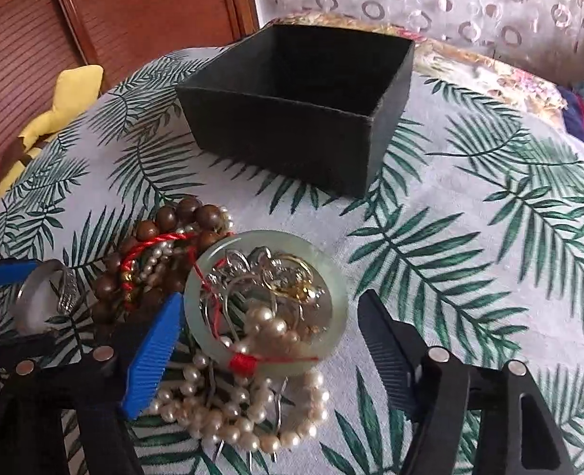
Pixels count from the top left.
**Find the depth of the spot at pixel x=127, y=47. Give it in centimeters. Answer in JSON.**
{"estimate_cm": 69.8}

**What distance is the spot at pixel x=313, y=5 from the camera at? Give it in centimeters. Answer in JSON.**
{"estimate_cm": 161.8}

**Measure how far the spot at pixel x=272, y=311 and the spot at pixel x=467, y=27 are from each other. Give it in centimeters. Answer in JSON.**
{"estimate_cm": 207.9}

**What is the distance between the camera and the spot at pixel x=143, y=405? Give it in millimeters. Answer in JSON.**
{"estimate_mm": 67}

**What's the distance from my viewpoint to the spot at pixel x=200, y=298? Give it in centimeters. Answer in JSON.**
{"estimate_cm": 11.8}

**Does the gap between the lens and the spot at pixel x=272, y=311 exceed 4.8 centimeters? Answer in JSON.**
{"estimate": true}

